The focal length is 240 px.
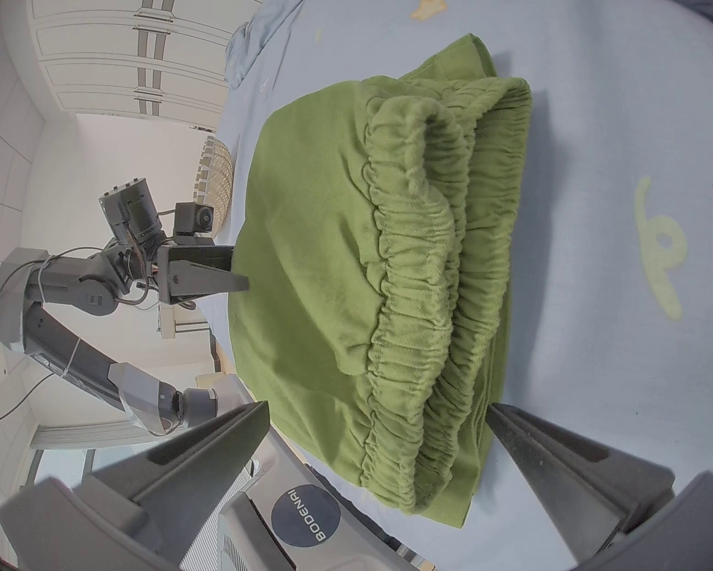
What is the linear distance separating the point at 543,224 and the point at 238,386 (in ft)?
1.72

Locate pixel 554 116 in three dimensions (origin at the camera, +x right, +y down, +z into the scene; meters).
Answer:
(0.086, -0.077, 0.071)

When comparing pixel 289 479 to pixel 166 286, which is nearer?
pixel 166 286

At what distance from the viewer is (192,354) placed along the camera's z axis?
114.76 inches

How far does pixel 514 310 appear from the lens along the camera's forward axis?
0.09 metres

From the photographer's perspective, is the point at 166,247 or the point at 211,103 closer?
the point at 166,247

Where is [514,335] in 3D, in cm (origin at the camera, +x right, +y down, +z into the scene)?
(6.8, 2.1, 8.8)

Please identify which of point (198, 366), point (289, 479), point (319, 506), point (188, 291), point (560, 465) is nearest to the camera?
point (560, 465)

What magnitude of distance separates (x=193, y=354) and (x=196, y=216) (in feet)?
11.90

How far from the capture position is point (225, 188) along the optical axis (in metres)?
0.46

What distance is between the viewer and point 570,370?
6.9 centimetres

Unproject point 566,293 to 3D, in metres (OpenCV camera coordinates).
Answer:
(0.082, 0.003, 0.073)

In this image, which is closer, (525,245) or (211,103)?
(525,245)

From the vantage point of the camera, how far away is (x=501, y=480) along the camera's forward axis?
0.273 feet

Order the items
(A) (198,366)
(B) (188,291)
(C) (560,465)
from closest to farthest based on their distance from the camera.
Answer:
(C) (560,465), (B) (188,291), (A) (198,366)

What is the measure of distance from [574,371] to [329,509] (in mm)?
285

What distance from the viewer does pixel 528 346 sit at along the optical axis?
3.28 inches

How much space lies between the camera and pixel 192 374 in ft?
9.26

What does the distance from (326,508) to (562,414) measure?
0.27m

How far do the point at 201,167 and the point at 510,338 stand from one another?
55.6 centimetres

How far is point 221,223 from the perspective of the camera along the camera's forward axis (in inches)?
20.88

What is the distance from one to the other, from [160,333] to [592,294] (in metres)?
3.71

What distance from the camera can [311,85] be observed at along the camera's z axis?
0.24m
